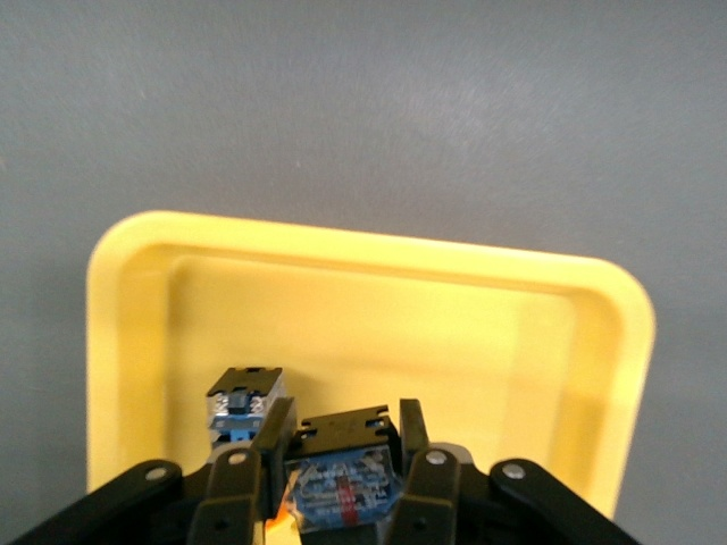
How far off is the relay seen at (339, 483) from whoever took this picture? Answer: About 12.9 cm
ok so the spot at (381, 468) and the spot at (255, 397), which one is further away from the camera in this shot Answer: The spot at (255, 397)
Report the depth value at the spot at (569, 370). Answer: About 23.7 cm
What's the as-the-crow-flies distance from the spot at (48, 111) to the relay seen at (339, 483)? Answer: About 22.8 cm
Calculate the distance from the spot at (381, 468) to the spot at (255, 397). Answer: About 9.3 cm
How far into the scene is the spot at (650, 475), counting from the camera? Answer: About 25.0 cm
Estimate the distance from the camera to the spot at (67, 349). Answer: About 24.1 cm
